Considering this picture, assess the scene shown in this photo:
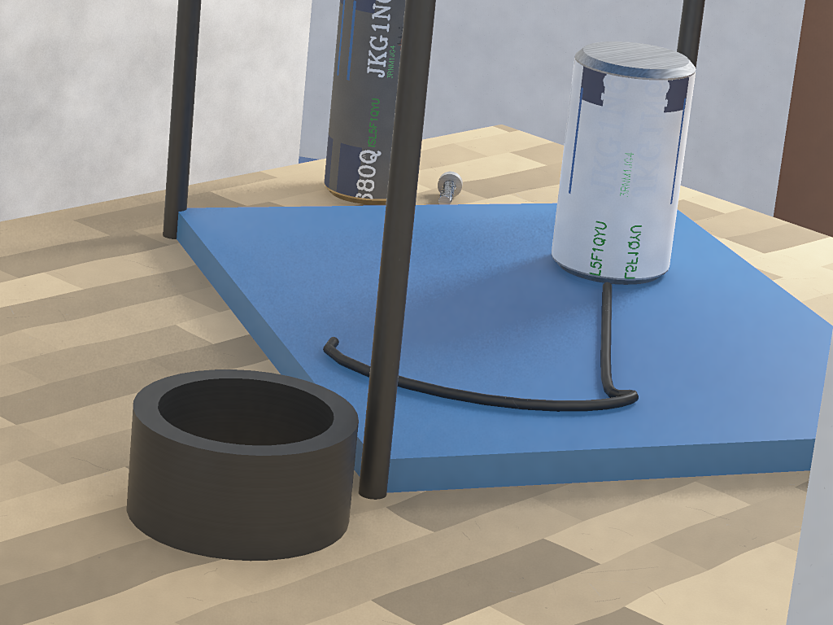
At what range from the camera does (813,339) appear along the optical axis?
138.2 centimetres

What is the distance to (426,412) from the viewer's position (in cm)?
123.2

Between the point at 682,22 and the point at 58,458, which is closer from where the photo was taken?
the point at 58,458

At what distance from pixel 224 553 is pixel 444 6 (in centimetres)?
319.7

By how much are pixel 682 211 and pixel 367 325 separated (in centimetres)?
36.1

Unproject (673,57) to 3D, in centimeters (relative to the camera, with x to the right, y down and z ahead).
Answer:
(14.0, -13.9, 142.7)

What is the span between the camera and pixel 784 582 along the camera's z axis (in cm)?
113.1

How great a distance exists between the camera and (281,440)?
1.17 m

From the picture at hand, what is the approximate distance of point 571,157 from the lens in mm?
1428

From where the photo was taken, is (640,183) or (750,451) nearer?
(750,451)

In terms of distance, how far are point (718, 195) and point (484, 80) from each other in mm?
424

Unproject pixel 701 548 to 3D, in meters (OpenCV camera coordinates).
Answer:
(0.126, 0.104, 1.156)

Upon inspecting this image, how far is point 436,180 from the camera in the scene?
64.92 inches

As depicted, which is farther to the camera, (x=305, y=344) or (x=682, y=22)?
(x=682, y=22)

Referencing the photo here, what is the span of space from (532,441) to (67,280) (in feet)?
1.05

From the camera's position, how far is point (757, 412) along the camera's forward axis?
1.27 metres

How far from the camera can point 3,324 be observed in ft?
4.38
